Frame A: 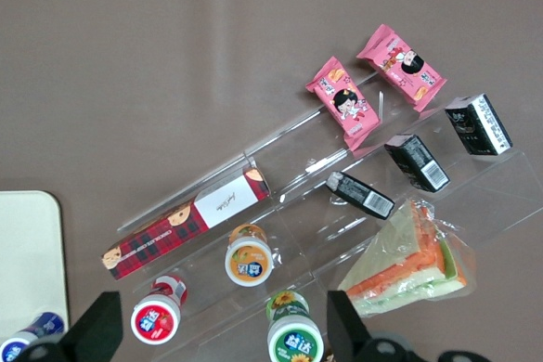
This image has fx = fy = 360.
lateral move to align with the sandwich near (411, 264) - 6 inches right
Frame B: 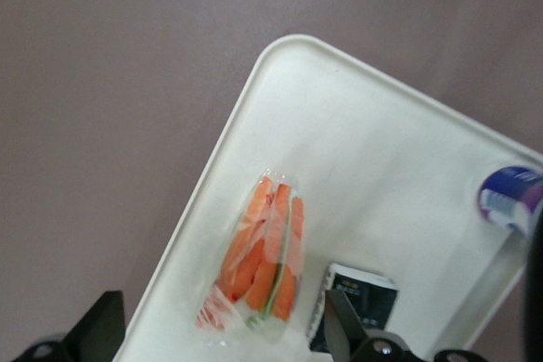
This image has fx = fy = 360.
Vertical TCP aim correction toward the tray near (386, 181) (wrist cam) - up
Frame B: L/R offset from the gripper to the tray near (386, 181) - 5 inches right
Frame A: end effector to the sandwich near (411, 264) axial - 7 inches
